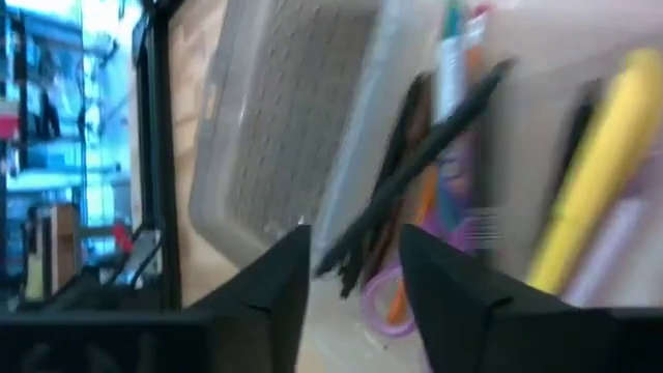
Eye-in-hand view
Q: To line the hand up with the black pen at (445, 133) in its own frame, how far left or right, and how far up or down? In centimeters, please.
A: right by 4.8 centimeters, up by 2.1 centimeters
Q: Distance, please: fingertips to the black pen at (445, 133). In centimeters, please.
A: ~9.2 centimeters
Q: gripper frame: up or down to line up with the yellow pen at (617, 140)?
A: up
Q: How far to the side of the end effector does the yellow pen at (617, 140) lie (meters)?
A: right by 0.098 meters
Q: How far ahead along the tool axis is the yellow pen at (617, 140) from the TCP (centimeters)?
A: ~2.9 centimeters
